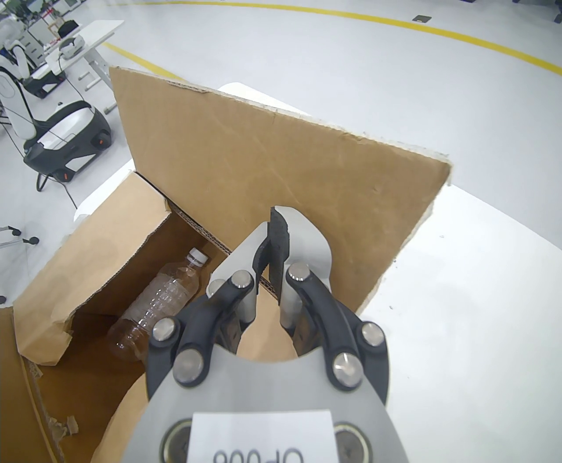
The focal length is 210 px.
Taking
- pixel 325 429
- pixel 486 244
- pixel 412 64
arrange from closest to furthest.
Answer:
pixel 325 429, pixel 486 244, pixel 412 64

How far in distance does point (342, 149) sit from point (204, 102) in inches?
3.73

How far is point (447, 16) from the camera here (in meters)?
1.414

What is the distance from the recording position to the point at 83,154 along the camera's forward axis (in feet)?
5.433

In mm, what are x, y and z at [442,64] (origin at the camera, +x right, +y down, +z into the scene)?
(1113, -1050, 1230)

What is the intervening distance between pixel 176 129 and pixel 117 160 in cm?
194.3

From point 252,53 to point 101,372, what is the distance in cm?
238.6

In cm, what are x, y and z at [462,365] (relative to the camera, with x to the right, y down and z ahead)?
(22.3, 16.2, 22.3)

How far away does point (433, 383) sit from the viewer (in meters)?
0.225

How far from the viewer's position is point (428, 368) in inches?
9.13

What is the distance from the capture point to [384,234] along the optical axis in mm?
95

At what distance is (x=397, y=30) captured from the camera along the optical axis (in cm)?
148.2

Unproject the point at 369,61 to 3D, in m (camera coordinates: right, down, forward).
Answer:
(0.698, -1.169, 1.409)

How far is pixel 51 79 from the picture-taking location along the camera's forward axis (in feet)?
9.041

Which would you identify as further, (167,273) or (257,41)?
(257,41)

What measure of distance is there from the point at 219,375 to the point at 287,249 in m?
0.053

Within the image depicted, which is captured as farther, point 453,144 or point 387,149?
point 453,144

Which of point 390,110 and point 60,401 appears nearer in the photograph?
point 60,401

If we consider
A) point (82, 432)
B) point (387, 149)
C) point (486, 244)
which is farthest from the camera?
point (486, 244)

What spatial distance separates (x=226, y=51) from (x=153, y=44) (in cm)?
136.7

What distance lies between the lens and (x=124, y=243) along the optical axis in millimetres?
218

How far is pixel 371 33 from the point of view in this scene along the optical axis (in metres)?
1.541

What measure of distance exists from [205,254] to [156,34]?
151.98 inches
